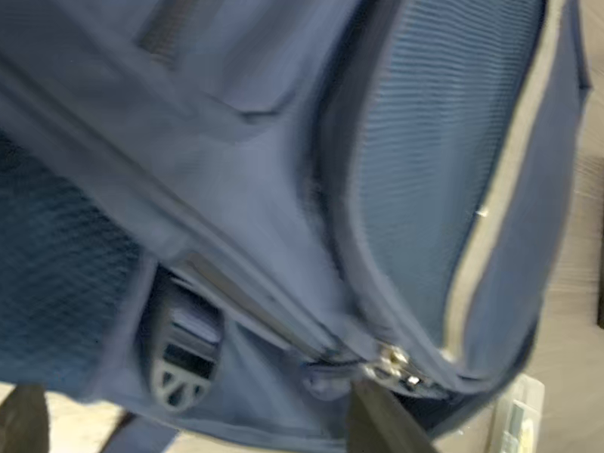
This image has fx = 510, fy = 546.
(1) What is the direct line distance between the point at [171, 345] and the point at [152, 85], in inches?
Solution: 3.1 in
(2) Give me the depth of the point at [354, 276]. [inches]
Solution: 6.5 in
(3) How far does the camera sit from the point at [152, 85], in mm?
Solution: 109 mm
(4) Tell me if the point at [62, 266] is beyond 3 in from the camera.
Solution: yep
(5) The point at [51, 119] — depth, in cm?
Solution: 10.3 cm
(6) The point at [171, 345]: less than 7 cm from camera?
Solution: nope
